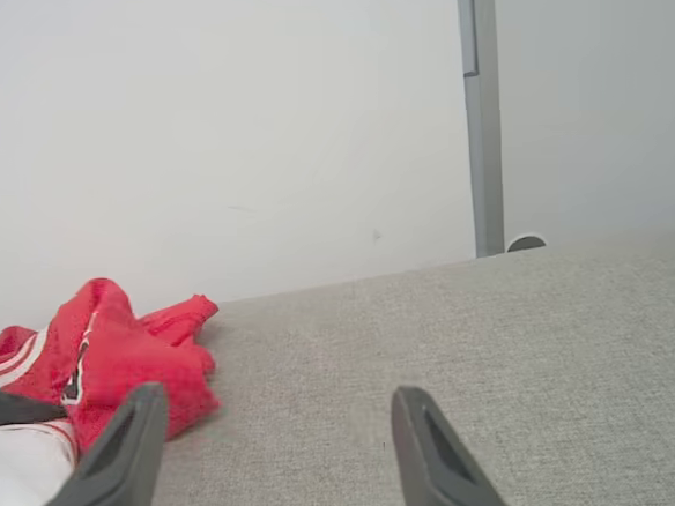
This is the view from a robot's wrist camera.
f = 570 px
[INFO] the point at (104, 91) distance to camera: 0.545 m
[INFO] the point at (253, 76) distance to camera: 0.548 m
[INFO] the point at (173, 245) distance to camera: 0.617 m
